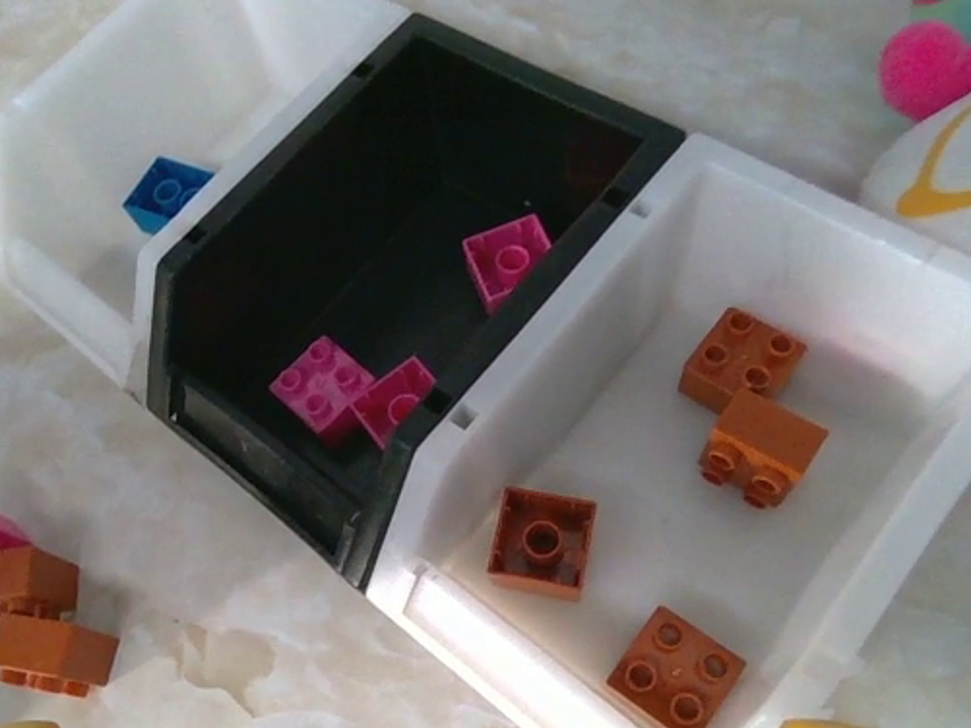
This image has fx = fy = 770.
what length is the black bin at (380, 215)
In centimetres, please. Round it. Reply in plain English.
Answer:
Taking its longest dimension, the black bin at (380, 215) measures about 18cm.
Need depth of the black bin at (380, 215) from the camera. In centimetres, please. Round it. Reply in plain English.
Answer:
The camera sees the black bin at (380, 215) at a depth of 33cm.
